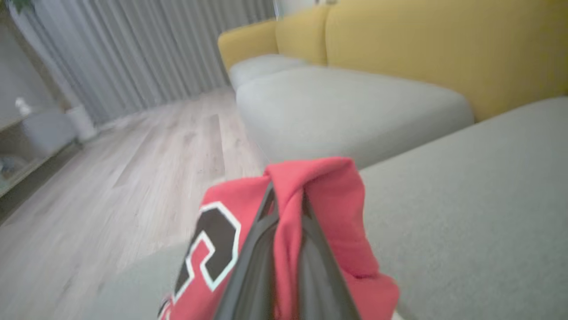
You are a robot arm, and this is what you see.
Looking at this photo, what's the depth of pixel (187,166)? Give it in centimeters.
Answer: 138.4 cm
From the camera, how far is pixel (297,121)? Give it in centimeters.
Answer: 67.7 cm
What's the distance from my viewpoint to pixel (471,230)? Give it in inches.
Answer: 9.2 in
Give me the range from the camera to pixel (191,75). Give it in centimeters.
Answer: 317.8 cm
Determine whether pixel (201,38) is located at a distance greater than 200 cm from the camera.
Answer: yes
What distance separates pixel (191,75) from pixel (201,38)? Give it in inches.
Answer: 20.6 in
